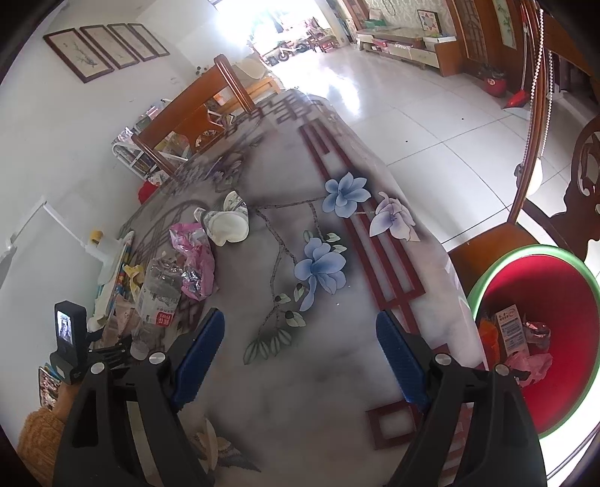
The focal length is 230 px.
Q: What's the camera depth reading for the spot at (375, 95)? Roughly is fine. Reply in plain English.
A: Somewhere near 168 centimeters.
Q: Looking at this photo, what's the depth of the spot at (123, 201)? Roughly is fine. Reply in plain English.
A: 86 centimeters.
Q: Checking: how far is the spot at (466, 123) from the spot at (354, 58)? Roughly is fine. Reply in plain English.
A: Around 244 centimeters, point to point.
Q: Check whether the distance from the camera to the spot at (220, 148) is below 100 centimeters.
A: yes
Q: How far off is the spot at (466, 123) from whoever took this picture? Roughly is fine. Reply in plain English.
A: Roughly 107 centimeters from the viewpoint.
Q: Pick the farther one: the spot at (407, 104) or the spot at (354, 58). Reply in plain English.
A: The spot at (354, 58) lies farther out.
Q: Give me the range from the camera to the spot at (447, 166). Roughly is fine. Reply in plain English.
A: 102 centimeters.
